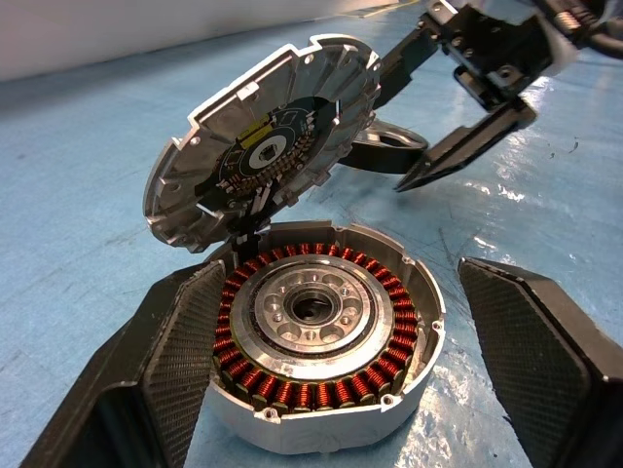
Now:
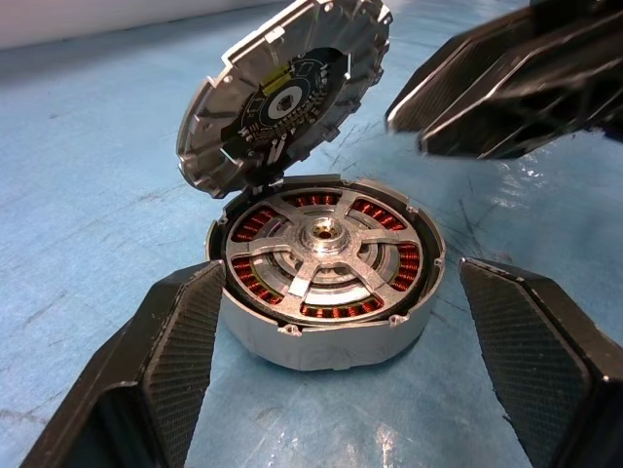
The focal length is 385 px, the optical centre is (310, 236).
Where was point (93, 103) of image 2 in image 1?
[65, 141]
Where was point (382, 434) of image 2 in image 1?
out of view
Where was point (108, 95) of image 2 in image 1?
[81, 131]
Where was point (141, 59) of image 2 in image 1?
[117, 93]
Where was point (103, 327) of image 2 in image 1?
[58, 391]
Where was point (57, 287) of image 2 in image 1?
[11, 347]
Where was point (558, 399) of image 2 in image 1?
on the gripper
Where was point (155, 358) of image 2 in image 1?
on the gripper
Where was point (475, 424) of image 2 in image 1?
out of view
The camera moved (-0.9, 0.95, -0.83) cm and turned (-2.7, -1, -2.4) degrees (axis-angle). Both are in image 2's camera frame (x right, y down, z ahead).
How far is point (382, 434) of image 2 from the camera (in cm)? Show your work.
Match in image 1: out of view, so can't triangulate
Depth by eye: about 11.6 cm
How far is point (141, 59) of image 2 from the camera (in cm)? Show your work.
Match in image 1: (117, 93)
Lens distortion: small
With the camera's turn undone = (117, 93) rotated by (2.7, 1, 2.4) degrees = (128, 65)
Parallax in x = 128 - 141 = -13 px
Pixels from centre = 128 - 310 = -182 px
Depth = (focal length * move right - pixels from centre * move ahead) / parallax = (385 * (-0.9) - (-182) * (-0.83)) / (-13) = (-346.5 - 151.06) / (-13) = -497.56 / (-13) = 38.3 cm
